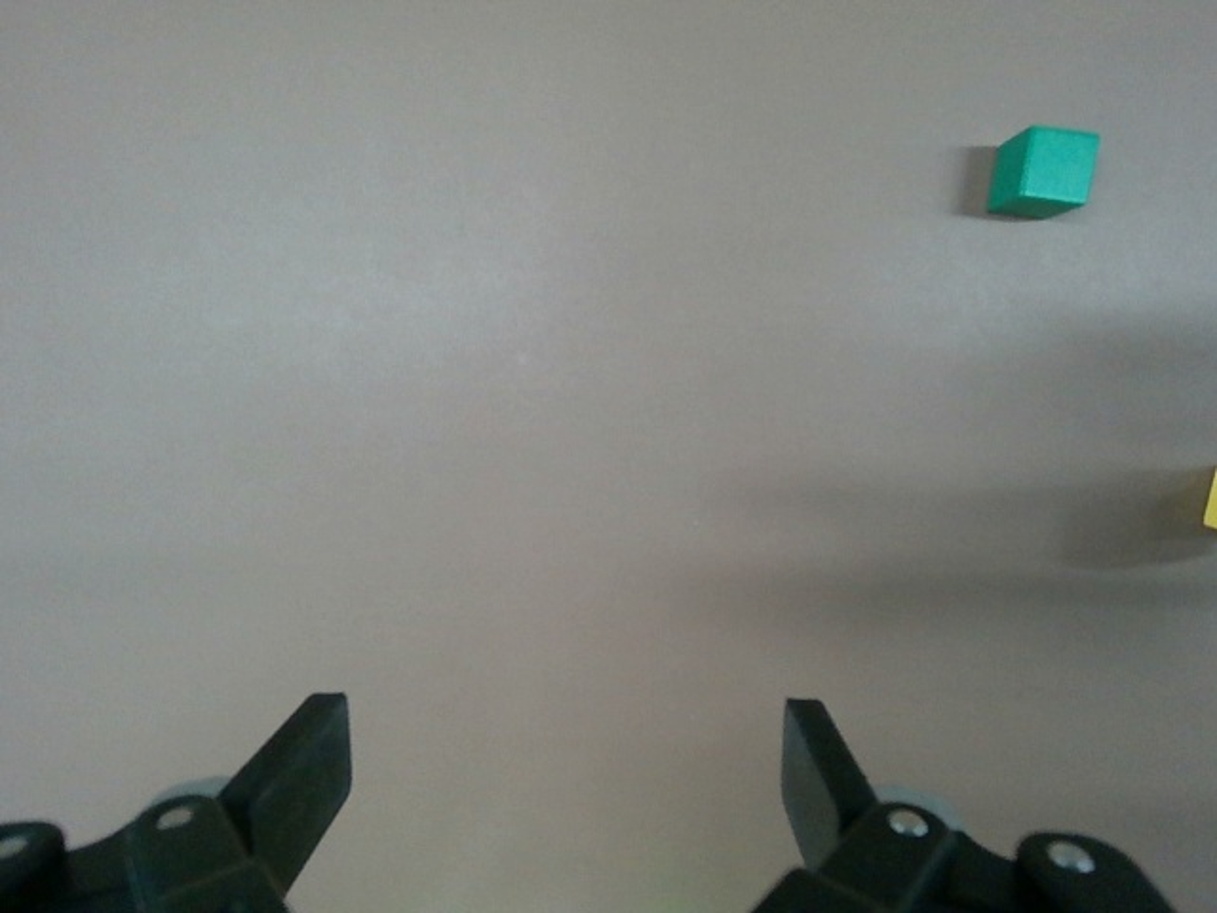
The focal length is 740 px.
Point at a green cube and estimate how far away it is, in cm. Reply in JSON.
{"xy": [1046, 166], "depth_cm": 51.6}
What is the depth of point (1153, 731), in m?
0.613
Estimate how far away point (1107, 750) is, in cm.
61.6
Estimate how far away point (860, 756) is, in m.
0.621
